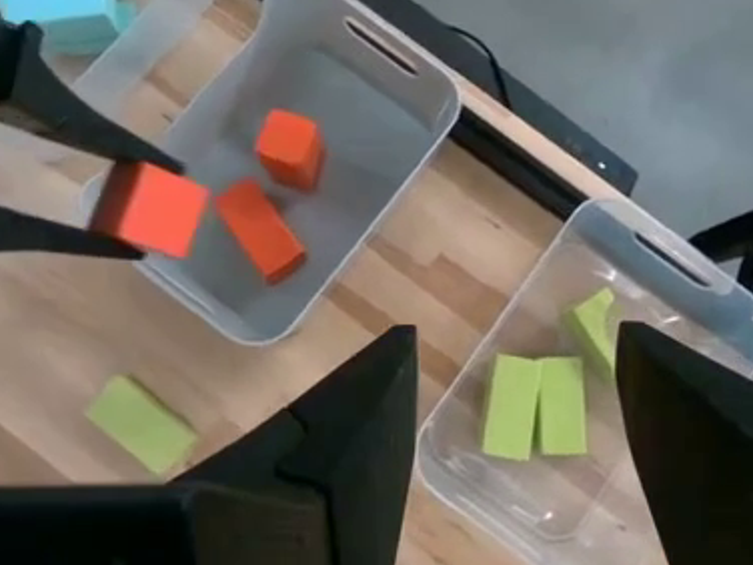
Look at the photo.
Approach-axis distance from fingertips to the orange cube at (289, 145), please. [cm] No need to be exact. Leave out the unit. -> 29
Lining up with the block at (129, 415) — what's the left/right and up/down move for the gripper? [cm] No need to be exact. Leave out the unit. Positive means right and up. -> [-22, -19]
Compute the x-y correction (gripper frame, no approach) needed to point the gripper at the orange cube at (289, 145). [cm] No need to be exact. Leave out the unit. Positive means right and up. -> [-12, -3]
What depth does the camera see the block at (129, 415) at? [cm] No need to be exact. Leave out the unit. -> 40
